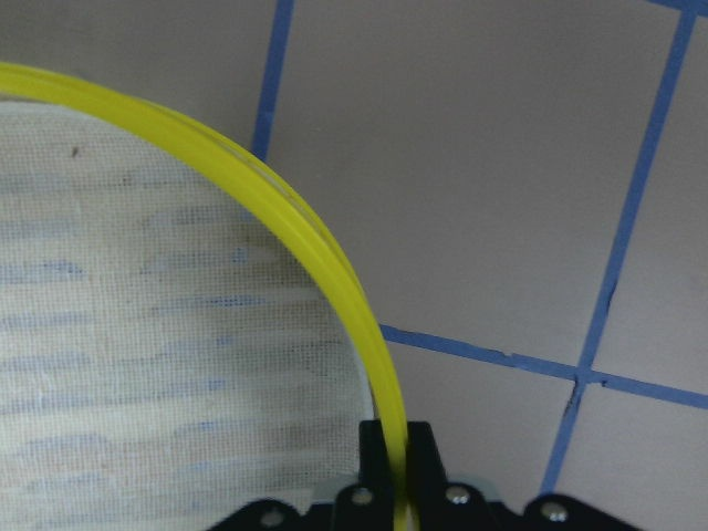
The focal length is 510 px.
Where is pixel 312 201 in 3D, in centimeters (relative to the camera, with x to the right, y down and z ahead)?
(-3.0, -3.7, 31.8)

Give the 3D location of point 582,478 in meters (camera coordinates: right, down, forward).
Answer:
(0.156, 0.152, 0.359)

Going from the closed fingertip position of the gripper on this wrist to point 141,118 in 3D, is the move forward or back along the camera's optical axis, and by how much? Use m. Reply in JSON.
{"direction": "back", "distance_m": 0.037}

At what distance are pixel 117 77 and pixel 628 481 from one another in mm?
431

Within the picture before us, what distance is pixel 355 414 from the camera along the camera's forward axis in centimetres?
17.0

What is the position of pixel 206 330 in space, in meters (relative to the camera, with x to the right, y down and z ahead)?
(-0.050, 0.022, 0.164)

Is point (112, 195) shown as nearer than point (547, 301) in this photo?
Yes

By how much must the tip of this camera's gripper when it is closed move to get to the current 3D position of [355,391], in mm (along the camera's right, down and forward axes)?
(-12, -18, 9)

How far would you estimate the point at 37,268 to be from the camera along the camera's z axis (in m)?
0.15

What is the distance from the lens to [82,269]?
15.7 centimetres

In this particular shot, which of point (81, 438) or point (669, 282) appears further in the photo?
point (669, 282)

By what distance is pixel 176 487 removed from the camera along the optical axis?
0.561ft

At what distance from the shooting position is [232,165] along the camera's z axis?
0.13 m

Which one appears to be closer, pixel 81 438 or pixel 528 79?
pixel 81 438

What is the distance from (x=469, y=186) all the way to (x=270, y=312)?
0.19m

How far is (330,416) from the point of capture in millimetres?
171

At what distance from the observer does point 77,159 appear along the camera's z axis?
0.15 meters

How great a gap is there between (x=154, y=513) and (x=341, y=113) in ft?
0.76

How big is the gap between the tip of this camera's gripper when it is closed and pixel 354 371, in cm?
2.9

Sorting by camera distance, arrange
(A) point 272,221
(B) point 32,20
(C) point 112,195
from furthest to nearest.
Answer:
(B) point 32,20 → (C) point 112,195 → (A) point 272,221

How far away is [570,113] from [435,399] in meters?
0.20

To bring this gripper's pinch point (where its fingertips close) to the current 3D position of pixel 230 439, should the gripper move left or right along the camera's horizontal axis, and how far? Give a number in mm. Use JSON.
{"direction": "left", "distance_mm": 54}

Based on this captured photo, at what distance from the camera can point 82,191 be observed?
0.15 m

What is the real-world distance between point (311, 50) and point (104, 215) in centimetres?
19.2

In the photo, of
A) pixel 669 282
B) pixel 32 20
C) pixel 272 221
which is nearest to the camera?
pixel 272 221

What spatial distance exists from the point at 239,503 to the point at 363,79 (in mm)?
237

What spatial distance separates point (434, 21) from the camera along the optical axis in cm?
30.2
